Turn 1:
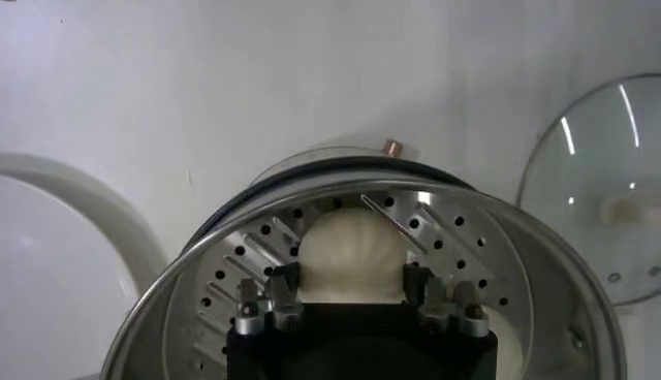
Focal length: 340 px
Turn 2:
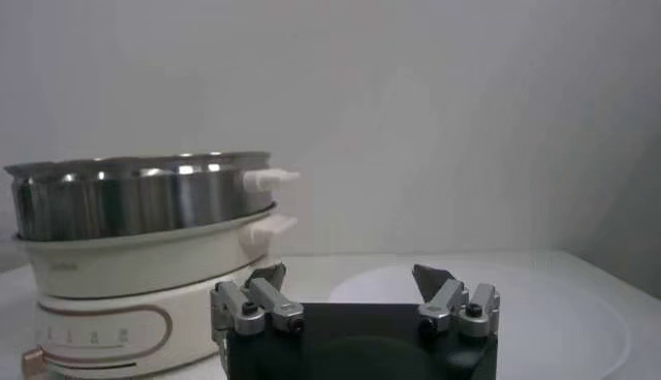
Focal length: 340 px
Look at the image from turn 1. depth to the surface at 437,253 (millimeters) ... 261
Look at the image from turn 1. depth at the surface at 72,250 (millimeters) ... 355
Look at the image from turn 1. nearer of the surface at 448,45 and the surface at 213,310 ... surface at 213,310
